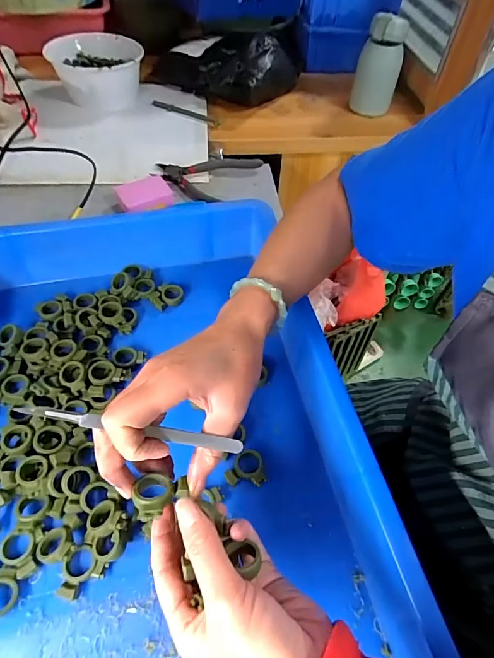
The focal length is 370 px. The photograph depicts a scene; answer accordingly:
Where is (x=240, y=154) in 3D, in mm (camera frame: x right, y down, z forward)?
(-11, -320, 724)

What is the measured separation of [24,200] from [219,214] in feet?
1.12

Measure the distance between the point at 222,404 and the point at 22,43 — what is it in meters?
1.06

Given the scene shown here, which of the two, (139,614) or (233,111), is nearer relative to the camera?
(139,614)

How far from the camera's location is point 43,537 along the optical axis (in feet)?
0.99

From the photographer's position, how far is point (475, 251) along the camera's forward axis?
275 mm

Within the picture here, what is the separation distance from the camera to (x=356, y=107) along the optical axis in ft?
2.52

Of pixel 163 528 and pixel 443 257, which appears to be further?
pixel 443 257

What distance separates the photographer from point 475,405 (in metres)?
0.25

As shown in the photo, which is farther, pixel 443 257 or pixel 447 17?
pixel 447 17

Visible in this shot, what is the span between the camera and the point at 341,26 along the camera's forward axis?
0.85 m

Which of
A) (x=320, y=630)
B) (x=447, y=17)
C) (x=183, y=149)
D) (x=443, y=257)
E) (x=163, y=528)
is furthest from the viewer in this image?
(x=447, y=17)

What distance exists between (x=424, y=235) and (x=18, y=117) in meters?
0.71

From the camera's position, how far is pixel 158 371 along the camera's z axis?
241 millimetres

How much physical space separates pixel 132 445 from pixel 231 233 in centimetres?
33.1

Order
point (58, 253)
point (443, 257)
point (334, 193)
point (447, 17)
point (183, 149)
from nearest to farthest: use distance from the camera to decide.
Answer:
point (443, 257), point (334, 193), point (58, 253), point (183, 149), point (447, 17)

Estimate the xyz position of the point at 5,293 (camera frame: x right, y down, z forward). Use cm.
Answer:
(-29.8, -4.1, 47.8)

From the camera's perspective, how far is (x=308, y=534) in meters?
0.31

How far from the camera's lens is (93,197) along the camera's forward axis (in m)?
0.60

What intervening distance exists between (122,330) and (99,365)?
5.4cm

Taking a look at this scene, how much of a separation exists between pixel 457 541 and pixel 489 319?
8.15 inches

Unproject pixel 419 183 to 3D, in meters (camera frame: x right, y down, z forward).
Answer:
(0.137, -0.114, 0.301)

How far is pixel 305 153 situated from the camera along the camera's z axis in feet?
2.46
